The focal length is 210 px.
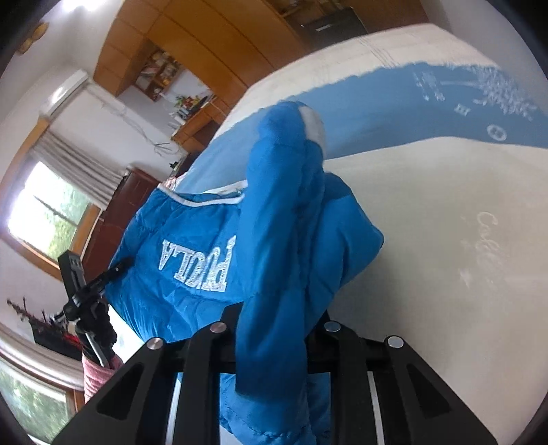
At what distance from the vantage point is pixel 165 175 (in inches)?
101.07

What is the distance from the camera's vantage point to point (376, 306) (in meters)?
0.160

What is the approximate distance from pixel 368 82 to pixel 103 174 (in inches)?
106.68

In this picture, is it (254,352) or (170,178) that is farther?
(170,178)

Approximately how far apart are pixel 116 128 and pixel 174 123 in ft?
3.062

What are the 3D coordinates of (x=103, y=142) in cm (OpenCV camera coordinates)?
(-219.5, -113.3, 185.7)

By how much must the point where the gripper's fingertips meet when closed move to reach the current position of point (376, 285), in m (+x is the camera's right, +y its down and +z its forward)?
(0.091, 0.013, 0.041)

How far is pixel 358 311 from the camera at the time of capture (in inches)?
6.63

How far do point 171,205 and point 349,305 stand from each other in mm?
310

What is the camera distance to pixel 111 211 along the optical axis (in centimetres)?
191.5

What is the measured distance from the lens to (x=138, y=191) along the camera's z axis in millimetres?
2185

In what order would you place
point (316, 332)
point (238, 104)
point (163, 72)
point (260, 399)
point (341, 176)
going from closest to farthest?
point (260, 399)
point (316, 332)
point (341, 176)
point (238, 104)
point (163, 72)

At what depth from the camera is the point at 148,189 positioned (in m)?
2.284

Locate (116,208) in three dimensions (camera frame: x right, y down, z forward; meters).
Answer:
(-1.862, -0.258, 1.968)

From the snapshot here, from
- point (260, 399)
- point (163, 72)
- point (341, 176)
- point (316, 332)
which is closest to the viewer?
point (260, 399)

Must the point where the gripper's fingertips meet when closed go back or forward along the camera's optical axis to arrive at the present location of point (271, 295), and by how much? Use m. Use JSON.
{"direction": "back", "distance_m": 0.056}

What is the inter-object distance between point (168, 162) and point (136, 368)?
10.211ft

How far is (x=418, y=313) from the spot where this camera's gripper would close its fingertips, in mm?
121

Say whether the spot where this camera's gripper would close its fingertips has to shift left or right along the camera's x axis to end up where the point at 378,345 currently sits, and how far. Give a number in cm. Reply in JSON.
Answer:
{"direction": "right", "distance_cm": 4.3}

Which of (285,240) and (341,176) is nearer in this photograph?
(285,240)

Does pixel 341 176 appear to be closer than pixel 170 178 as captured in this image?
Yes

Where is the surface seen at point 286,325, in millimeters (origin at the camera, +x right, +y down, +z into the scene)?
(4, 34, 69)

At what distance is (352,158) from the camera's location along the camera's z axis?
0.259 metres

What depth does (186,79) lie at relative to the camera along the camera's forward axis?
2.222m

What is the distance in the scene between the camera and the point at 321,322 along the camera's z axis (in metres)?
0.084

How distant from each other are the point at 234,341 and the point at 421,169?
0.796 ft

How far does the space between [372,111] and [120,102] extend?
330.6 centimetres
